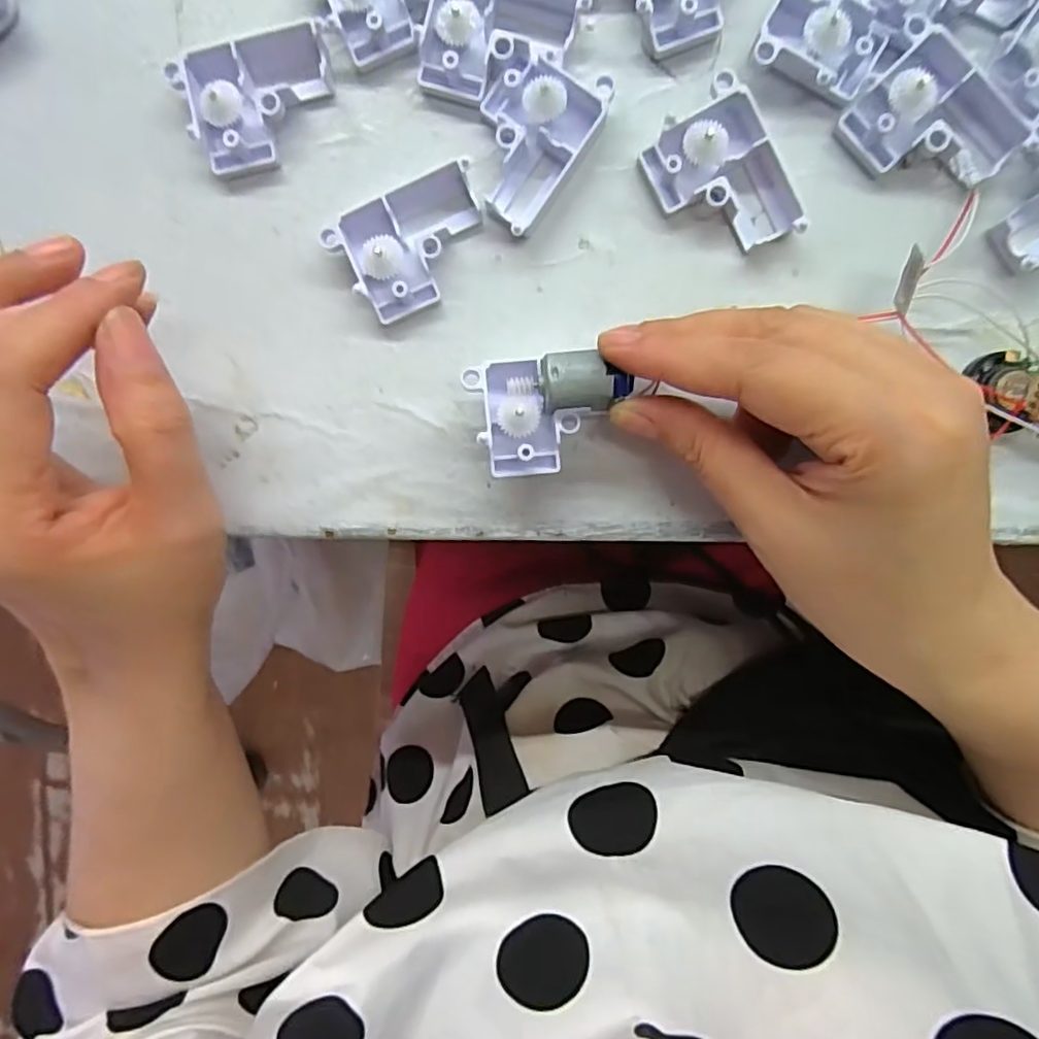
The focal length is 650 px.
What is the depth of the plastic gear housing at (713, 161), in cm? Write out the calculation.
Endpoints: (718, 73), (791, 234)
Actual span ≈ 5.5 cm
Span in pixels = √((791 − 718)² + (234 − 73)²) = 177 px
Distance = focal length × actual span / span in pixels = 650 × 5.5 / 177 = 20.2 cm
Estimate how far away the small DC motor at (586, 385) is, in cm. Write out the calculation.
Endpoints: (539, 383), (634, 379)
Actual span ≈ 2.9 cm
Span in pixels = √((634 − 539)² + (383 − 379)²) = 95 px
Distance = focal length × actual span / span in pixels = 650 × 2.9 / 95 = 19.8 cm
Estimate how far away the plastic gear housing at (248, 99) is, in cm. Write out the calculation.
Endpoints: (188, 124), (333, 86)
Actual span ≈ 4.8 cm
Span in pixels = √((333 − 188)² + (124 − 86)²) = 150 px
Distance = focal length × actual span / span in pixels = 650 × 4.8 / 150 = 20.8 cm
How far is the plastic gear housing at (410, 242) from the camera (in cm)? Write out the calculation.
Endpoints: (319, 242), (466, 170)
Actual span ≈ 5.3 cm
Span in pixels = √((466 − 319)² + (242 − 170)²) = 164 px
Distance = focal length × actual span / span in pixels = 650 × 5.3 / 164 = 21.0 cm
